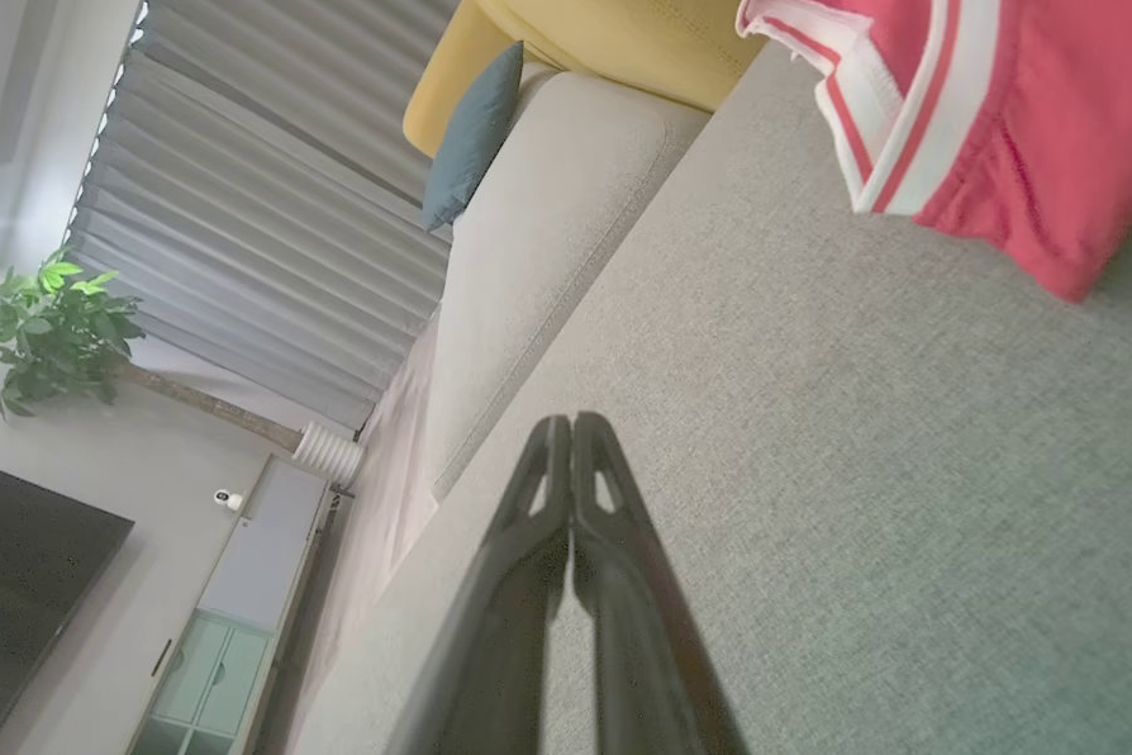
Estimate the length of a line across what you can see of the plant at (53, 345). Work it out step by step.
Actual size ≈ 75.5 cm
Edge pixels: (21, 415), (86, 278)
Apparent size = √((86 - 21)² + (415 - 278)²) = 152 px
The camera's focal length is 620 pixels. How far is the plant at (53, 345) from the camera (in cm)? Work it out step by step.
Depth = focal length · actual size / apparent size = 620 · 75.5 / 152 = 308.0 cm
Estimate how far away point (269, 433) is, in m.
3.56
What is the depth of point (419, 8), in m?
3.30
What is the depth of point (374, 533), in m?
2.54
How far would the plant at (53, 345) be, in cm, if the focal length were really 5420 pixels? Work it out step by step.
Depth = focal length · actual size / apparent size = 5420 · 75.5 / 152 = 2692.2 cm
